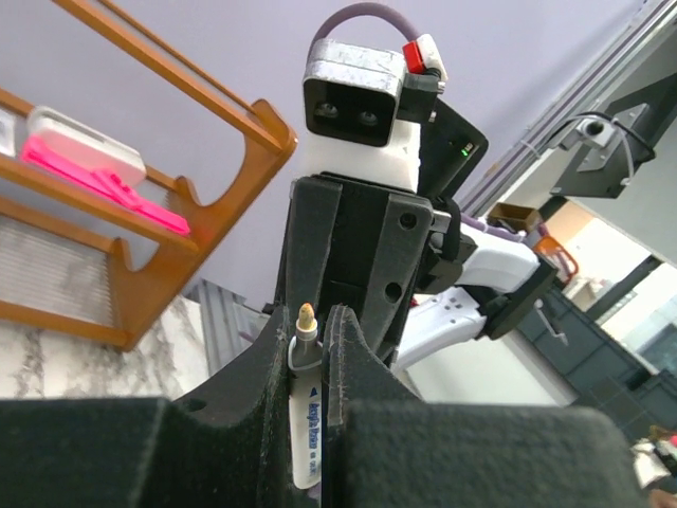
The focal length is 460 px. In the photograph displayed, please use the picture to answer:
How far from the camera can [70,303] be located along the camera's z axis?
19.77 inches

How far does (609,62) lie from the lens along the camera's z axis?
73.5cm

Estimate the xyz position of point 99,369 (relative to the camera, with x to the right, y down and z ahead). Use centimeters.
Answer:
(-24.6, 11.9, 46.7)

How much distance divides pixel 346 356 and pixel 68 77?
1.910ft

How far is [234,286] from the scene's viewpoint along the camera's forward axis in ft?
2.59

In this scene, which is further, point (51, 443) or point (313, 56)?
point (313, 56)

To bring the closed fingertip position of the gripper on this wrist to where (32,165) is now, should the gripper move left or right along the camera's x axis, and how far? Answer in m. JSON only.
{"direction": "left", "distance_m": 0.239}

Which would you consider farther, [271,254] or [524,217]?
[524,217]

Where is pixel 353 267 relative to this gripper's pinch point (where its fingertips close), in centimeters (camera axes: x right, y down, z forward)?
(1.5, -1.4, 6.2)

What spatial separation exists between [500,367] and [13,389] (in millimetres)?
2446

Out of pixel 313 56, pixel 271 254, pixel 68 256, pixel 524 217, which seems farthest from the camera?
pixel 524 217

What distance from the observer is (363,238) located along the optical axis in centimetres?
21.1

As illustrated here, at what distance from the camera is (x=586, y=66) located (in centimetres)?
75.6

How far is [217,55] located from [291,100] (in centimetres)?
11.2

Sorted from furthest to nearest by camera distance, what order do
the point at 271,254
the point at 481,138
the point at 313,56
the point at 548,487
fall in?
the point at 271,254 > the point at 481,138 > the point at 313,56 > the point at 548,487

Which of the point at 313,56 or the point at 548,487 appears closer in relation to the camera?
the point at 548,487

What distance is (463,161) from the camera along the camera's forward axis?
29.1cm

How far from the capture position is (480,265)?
0.45 meters

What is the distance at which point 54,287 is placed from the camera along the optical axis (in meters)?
0.50

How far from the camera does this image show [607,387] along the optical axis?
199.3 centimetres

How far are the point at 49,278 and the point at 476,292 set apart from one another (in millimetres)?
497

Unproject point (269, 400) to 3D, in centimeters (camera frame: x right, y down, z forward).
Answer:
(-1.2, 2.5, 7.7)

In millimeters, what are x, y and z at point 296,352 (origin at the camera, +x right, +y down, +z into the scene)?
(-10, 23, 105)

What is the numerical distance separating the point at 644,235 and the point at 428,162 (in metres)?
2.74

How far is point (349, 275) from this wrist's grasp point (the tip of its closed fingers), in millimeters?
64

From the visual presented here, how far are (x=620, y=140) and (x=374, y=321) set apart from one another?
638 millimetres

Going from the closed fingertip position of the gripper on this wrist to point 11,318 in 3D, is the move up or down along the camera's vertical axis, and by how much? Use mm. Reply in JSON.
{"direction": "down", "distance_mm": 39}
